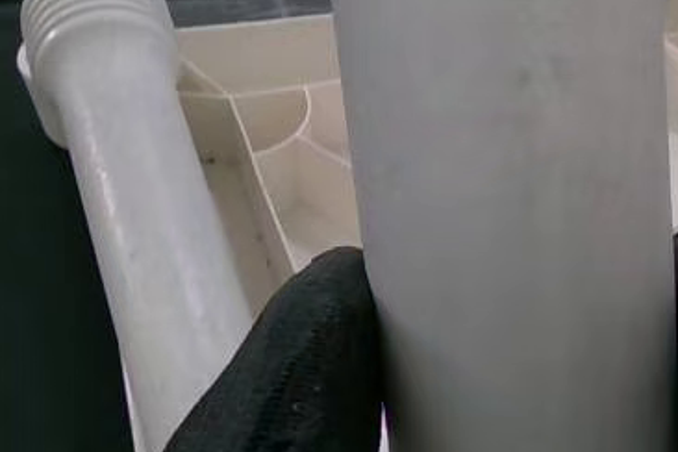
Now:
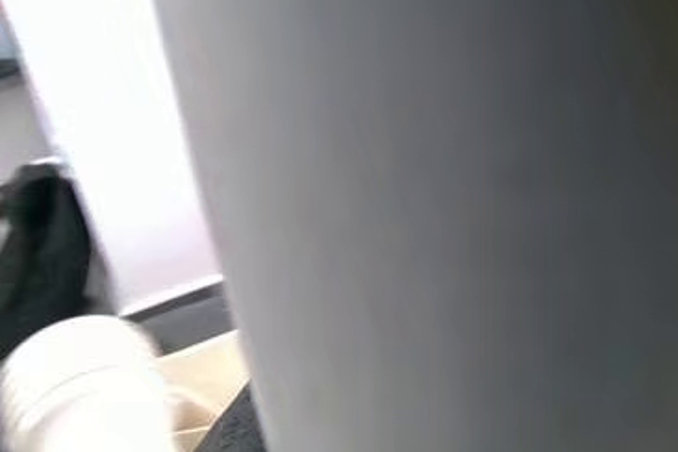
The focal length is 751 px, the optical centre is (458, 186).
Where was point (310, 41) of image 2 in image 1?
out of view
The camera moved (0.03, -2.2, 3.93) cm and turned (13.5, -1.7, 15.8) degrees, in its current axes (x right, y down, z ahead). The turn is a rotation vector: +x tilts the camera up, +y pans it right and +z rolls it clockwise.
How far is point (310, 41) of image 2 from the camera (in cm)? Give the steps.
Same point in image 1: out of view, so can't triangulate
Depth ≈ 4.8 cm
